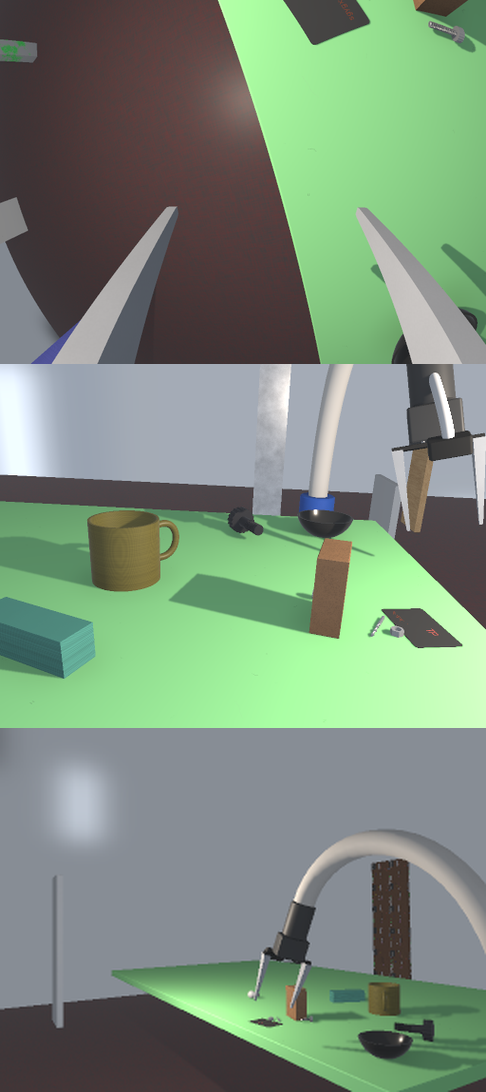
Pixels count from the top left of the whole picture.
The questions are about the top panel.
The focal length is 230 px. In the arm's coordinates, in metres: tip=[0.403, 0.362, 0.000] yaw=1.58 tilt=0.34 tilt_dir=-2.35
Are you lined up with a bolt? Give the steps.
Bolt: at (454, 32)
Going straight down, the gripper lands at: (286, 174)
Offset right in the image ~ 0.143 m
Offset up in the image ~ 0.130 m
Image right, in the arm's axes = (cos(yaw), sin(yaw)) = (cos(1.58), sin(1.58)) = (-0.009, 1.000)
Image up, in the arm's axes = (-sin(yaw), cos(yaw)) = (-1.000, -0.009)
Move = offset right * image right + offset up * image up = 0.143 * (-0.009, 1.000) + 0.130 * (-1.000, -0.009) = (-0.131, 0.142) m
Target = tip + move = (0.403, 0.362) + (-0.131, 0.142) = (0.272, 0.504) m
Distance to move = sqrt((-0.131)**2 + 0.142**2) = 0.193 m
Lined up (within 0.02 m)? 0.193 >= 0.02, so no
